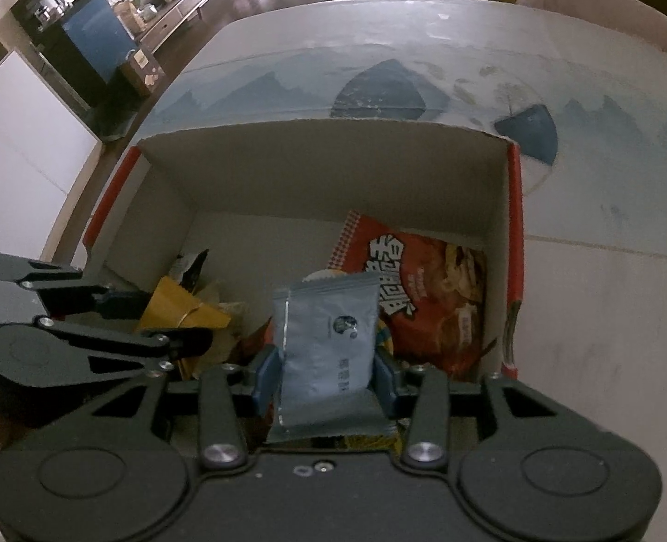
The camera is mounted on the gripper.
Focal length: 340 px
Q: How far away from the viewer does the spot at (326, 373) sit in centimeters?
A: 13.7 cm
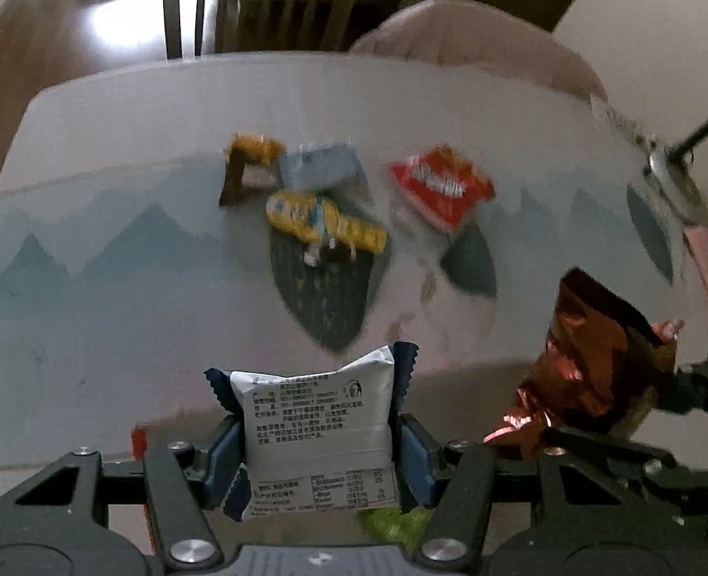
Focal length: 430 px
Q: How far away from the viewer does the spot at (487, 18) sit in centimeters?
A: 71.3 cm
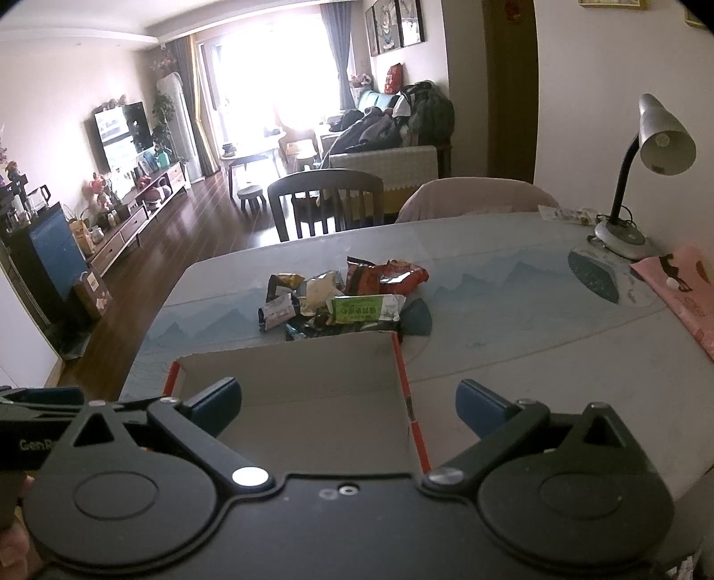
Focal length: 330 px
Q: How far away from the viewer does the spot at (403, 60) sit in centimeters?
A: 244.7 cm
